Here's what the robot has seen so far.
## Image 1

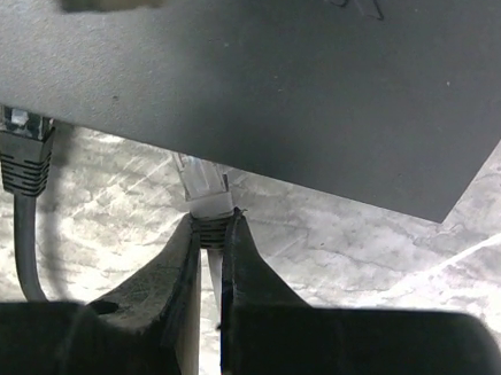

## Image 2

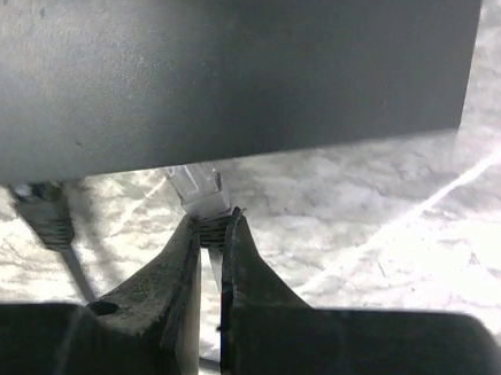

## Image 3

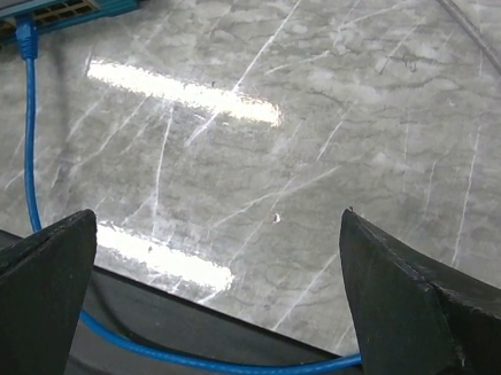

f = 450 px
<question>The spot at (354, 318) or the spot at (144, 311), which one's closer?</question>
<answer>The spot at (354, 318)</answer>
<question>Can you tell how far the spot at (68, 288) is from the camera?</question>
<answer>12.4 centimeters</answer>
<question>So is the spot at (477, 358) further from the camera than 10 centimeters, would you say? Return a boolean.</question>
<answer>False</answer>
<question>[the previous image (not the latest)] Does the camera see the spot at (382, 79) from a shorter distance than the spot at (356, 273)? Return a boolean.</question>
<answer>True</answer>
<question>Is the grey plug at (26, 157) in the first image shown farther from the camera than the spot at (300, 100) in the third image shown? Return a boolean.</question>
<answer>False</answer>
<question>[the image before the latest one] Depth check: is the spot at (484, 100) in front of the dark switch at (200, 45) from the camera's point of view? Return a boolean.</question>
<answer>False</answer>
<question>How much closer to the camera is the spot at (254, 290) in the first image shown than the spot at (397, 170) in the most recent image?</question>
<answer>21.4 centimeters</answer>
